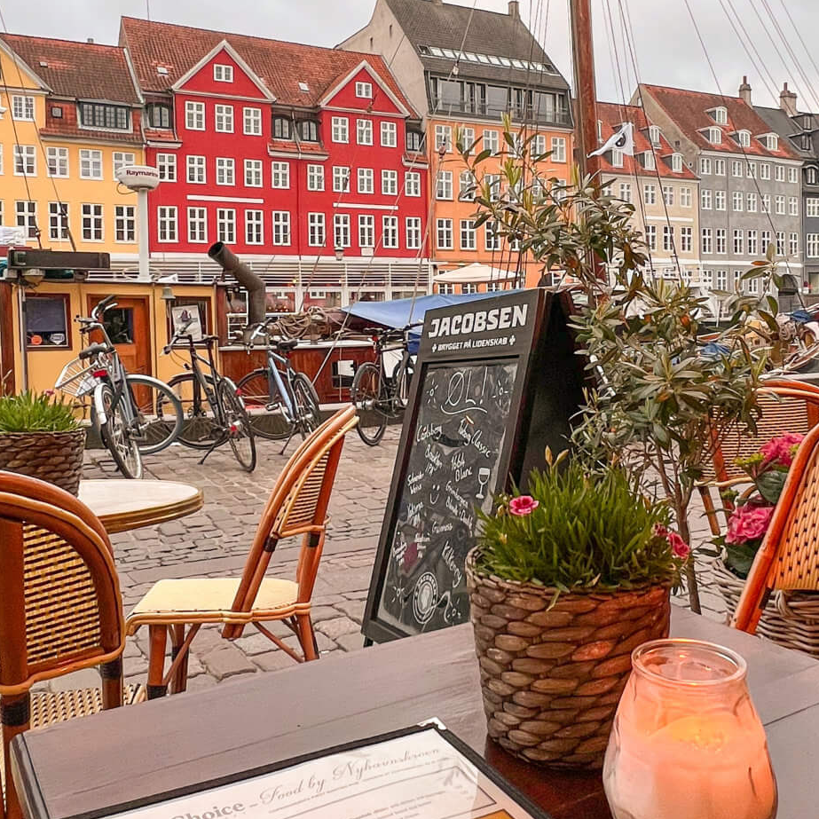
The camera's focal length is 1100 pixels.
<question>For my lab report, what is the width of the woven basket planter at (557,662) (cm)?</question>
<answer>13.1 centimeters or so.</answer>
<question>Let me know the depth of the woven basket planter at (557,662). Give it in cm.</question>
<answer>The woven basket planter at (557,662) sits about 66.7 centimeters away.</answer>
